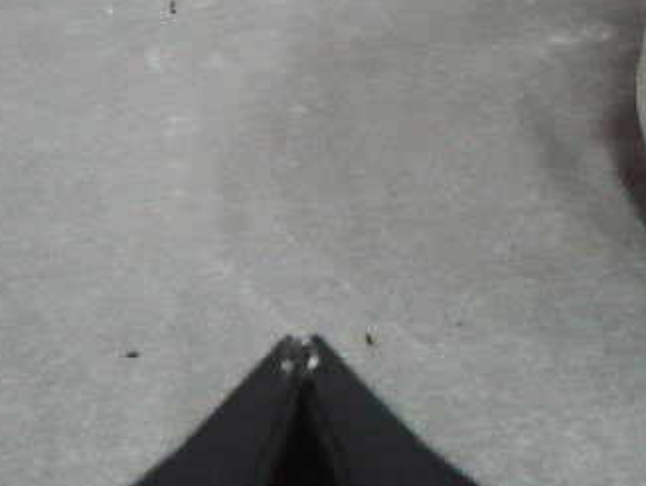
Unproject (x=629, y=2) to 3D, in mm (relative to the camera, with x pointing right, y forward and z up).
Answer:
(148, 433, 116)

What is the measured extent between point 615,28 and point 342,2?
0.440ft

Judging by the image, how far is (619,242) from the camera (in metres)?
0.301

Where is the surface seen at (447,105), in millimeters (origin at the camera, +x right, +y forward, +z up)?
(52, 373, 57)

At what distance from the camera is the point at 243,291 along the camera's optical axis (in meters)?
0.293

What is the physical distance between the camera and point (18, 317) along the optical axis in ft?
0.949

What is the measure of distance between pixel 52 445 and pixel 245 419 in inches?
6.48

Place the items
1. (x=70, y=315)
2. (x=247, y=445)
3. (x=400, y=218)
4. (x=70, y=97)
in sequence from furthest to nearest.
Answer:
(x=70, y=97), (x=400, y=218), (x=70, y=315), (x=247, y=445)

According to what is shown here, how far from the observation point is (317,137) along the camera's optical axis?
36.0 centimetres

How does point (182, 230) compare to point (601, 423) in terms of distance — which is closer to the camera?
point (601, 423)

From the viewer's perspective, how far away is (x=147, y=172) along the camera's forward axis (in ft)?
1.142

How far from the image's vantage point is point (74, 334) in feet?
0.924

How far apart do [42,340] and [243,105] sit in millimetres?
146

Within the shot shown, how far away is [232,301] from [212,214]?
0.156 feet

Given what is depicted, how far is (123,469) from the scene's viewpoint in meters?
0.243

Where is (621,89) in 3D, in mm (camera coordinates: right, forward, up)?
(124, 374, 64)

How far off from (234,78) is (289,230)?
11.5 centimetres

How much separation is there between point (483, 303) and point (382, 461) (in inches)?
7.65

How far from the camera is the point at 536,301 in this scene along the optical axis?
282 mm

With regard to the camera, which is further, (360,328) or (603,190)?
(603,190)

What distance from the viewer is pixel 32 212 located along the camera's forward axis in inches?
13.04

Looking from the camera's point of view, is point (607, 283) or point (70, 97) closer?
point (607, 283)

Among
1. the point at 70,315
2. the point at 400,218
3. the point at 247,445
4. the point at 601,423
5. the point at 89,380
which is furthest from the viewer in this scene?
the point at 400,218
